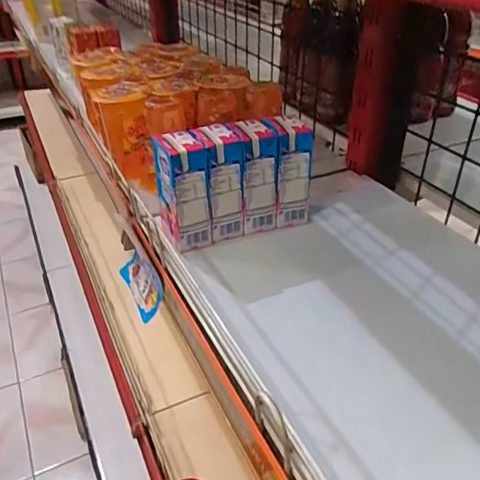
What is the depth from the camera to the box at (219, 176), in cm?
51.4
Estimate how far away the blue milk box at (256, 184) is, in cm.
52.4
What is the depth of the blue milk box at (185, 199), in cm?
49.9
